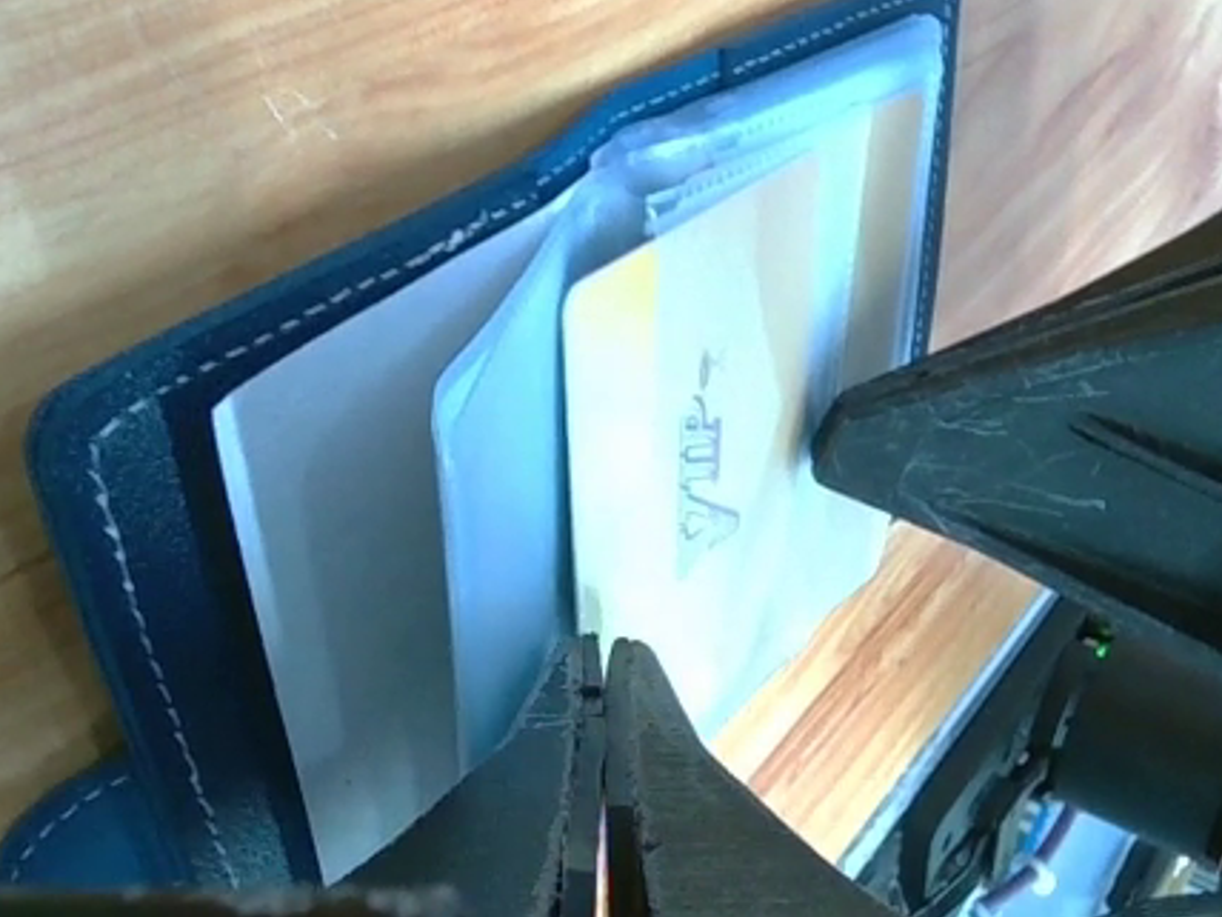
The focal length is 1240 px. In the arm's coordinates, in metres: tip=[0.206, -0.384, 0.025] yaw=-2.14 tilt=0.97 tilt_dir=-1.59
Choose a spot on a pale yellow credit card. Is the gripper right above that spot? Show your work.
Pale yellow credit card: pixel (738, 318)
Where the gripper would land: (485, 611)
Error right in the picture: about 0.036 m
Error up in the picture: about 0.033 m
Picture right, in the arm's axes = (cos(yaw), sin(yaw)) = (cos(-2.14), sin(-2.14)) = (-0.539, -0.842)
Picture up, in the arm's axes = (-sin(yaw), cos(yaw)) = (0.842, -0.539)
Move = error right * picture right + error up * picture up = 0.036 * (-0.539, -0.842) + 0.033 * (0.842, -0.539) = (0.008, -0.048) m
Goal = tip + move = (0.206, -0.384) + (0.008, -0.048) = (0.214, -0.432) m
Distance to move = sqrt(0.008^2 + (-0.048)^2) = 0.049 m
Lined up (within 0.02 m)? 0.049 >= 0.02, so no
